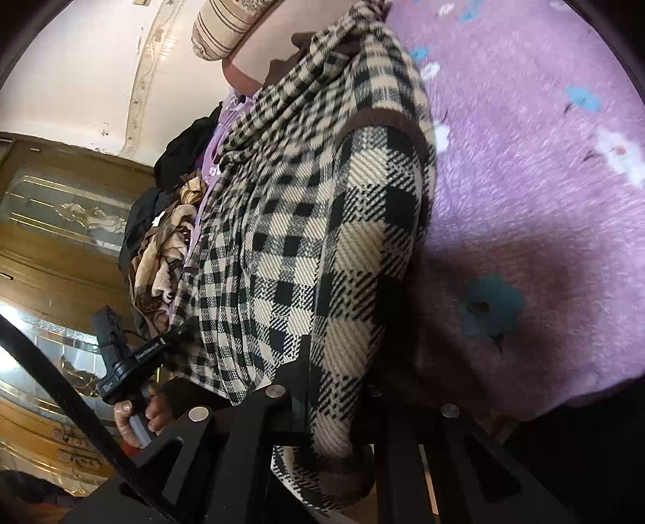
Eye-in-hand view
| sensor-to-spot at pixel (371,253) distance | 7.1 cm |
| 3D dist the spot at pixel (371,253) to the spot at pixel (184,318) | 34.2 cm |
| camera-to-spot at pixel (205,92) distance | 79.3 cm |
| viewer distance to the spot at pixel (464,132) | 8.2 cm |
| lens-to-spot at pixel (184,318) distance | 32.8 cm |
